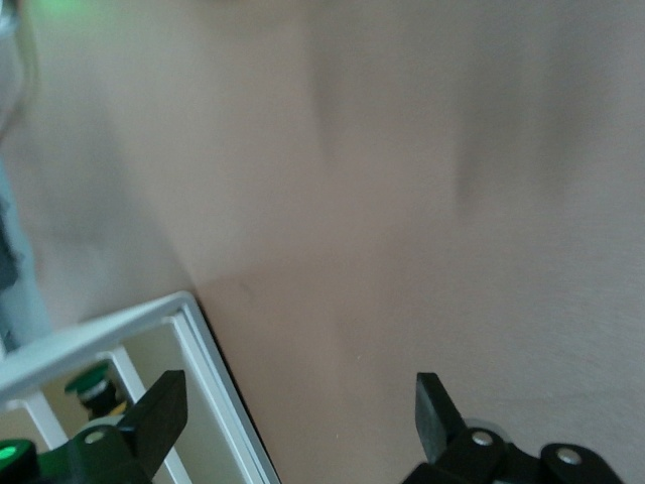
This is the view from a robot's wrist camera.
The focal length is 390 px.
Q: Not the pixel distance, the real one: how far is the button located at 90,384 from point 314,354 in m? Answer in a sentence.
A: The estimated distance from point 314,354 to the button located at 90,384 is 0.209 meters.
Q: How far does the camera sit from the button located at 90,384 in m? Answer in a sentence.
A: The button located at 90,384 lies at roughly 0.353 meters from the camera.
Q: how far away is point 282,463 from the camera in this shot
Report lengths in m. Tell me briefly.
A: Point 282,463 has a depth from the camera of 0.419 meters.
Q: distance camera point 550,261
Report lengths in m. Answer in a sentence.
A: As far as I can tell, point 550,261 is 0.212 meters from the camera.
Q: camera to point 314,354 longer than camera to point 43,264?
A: No
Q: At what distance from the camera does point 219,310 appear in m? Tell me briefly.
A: The distance between the lens and point 219,310 is 0.394 meters.
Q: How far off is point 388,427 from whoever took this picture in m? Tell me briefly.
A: In camera coordinates, point 388,427 has a depth of 0.316 meters.
